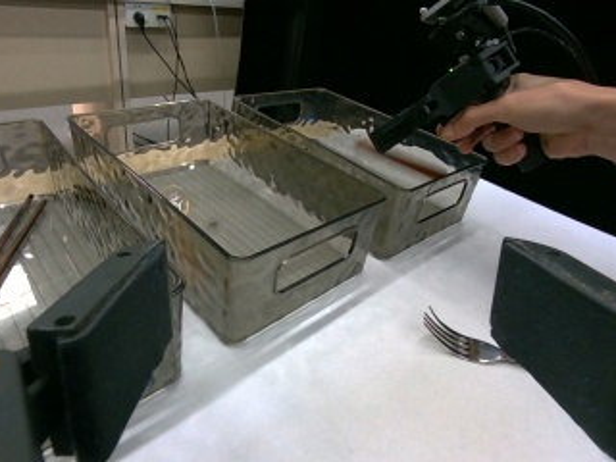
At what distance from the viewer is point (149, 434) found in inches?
8.80

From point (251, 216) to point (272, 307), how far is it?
0.493ft

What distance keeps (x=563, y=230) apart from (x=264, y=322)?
1.317 ft

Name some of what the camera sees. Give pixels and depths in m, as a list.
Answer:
- fork [461,343]: 0.315 m

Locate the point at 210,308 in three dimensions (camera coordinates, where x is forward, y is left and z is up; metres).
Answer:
(0.281, 0.066, -0.053)

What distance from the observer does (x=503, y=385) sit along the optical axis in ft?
0.954

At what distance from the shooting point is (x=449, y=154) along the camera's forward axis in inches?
18.88

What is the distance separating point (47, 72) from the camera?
1323 mm

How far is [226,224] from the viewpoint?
402mm

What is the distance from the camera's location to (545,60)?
0.865 metres

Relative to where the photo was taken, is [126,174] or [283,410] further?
[126,174]

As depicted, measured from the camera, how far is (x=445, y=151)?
0.482m

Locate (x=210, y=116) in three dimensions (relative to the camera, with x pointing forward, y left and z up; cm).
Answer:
(47.3, 11.1, 13.1)

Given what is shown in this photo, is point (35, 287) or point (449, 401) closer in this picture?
point (449, 401)

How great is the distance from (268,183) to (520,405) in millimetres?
296

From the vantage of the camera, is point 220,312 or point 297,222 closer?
point 220,312

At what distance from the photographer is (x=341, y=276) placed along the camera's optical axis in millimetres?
346

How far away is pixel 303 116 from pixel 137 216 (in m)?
0.330
